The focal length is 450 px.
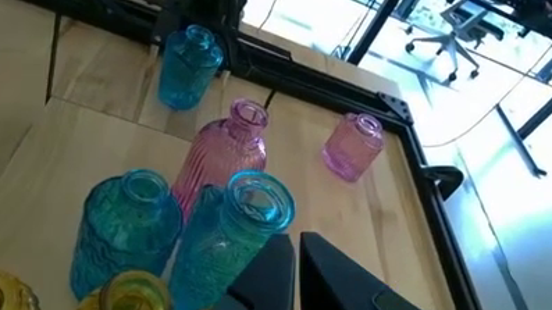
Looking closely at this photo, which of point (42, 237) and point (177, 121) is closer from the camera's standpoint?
point (42, 237)

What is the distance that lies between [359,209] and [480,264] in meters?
1.782

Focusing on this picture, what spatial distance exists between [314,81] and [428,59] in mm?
3275

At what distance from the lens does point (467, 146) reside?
2946 millimetres

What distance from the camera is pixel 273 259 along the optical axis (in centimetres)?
8.8

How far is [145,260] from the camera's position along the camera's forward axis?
27.3 cm

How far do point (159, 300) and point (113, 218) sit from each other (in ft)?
0.231

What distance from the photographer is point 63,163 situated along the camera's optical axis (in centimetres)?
38.5

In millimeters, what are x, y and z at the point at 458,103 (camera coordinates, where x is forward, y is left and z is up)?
(3412, -1326, 372)

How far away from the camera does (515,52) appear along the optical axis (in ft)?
12.365

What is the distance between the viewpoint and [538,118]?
3309 millimetres

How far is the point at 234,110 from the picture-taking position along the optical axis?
1.091ft

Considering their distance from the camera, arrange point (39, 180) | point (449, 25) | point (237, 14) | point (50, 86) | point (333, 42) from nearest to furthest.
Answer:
point (39, 180) < point (50, 86) < point (237, 14) < point (333, 42) < point (449, 25)

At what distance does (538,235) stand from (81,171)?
2.683 meters

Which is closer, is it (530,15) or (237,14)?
(237,14)

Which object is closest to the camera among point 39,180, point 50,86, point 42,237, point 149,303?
point 149,303

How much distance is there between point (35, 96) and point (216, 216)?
1.071ft

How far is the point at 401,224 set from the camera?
1.981 ft

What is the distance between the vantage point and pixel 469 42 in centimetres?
368.6

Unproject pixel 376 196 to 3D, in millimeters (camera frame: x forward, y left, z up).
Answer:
(625, -135, -57)

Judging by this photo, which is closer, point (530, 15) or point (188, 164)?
point (188, 164)

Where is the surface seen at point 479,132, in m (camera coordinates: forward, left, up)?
(3.178, -1.379, 0.148)

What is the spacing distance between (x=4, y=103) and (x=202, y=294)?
0.334m
